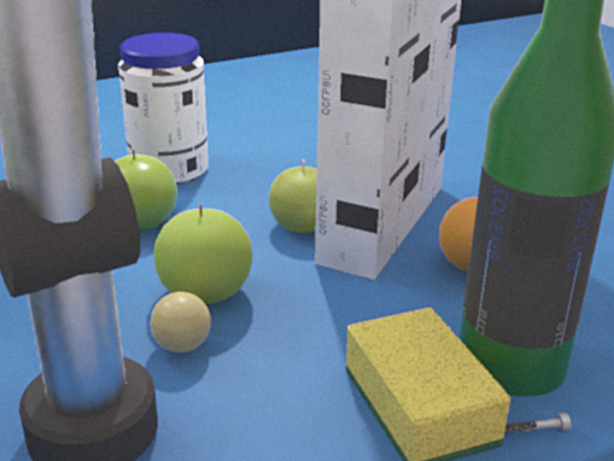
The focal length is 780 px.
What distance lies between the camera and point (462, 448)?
0.475 metres

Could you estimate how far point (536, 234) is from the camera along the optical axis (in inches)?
18.45

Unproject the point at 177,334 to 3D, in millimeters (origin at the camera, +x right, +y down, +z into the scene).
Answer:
(-89, 72, 538)

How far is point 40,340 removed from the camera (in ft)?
1.422

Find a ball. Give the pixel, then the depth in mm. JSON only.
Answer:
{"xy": [180, 322], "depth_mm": 537}

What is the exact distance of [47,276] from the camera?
39.4 centimetres

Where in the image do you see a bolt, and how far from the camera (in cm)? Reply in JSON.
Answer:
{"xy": [536, 425], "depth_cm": 49.5}

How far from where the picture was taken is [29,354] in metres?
0.558

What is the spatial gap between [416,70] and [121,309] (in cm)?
30.0

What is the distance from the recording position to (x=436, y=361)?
0.496 metres

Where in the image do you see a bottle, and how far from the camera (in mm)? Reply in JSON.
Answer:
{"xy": [545, 180], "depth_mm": 451}

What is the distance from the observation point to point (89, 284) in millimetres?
416

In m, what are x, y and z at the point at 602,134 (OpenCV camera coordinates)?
(0.165, -0.054, 0.440)

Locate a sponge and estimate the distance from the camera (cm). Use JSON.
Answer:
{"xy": [426, 389], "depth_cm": 47.3}

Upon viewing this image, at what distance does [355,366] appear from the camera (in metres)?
0.526

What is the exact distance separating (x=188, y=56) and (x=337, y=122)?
0.215 metres
